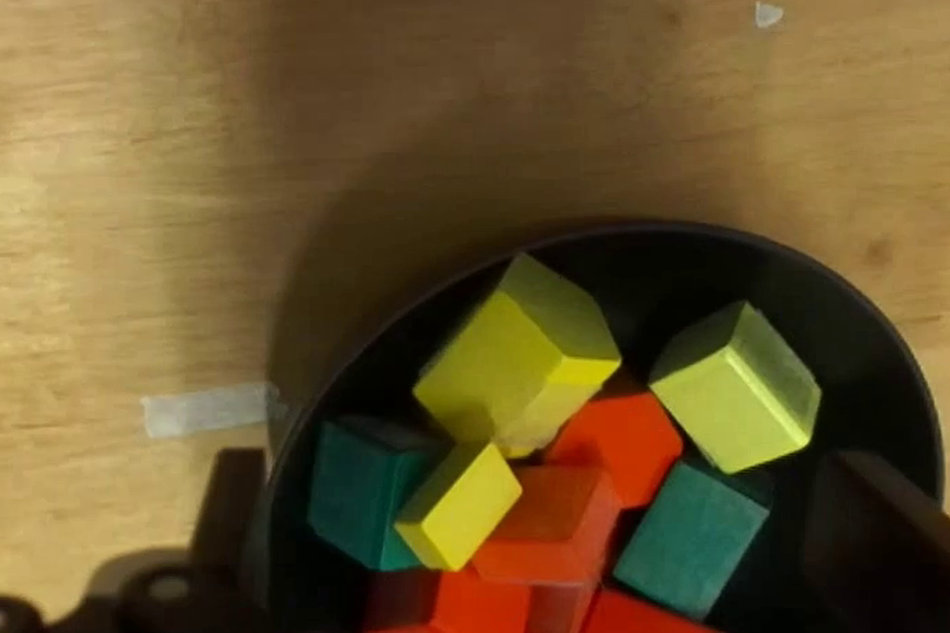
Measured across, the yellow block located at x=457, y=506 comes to 2 cm.
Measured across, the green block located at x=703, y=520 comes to 3 cm.
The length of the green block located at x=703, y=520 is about 4 cm.
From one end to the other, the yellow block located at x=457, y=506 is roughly 3 cm.
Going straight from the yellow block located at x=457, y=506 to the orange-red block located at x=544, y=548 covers 3 cm.
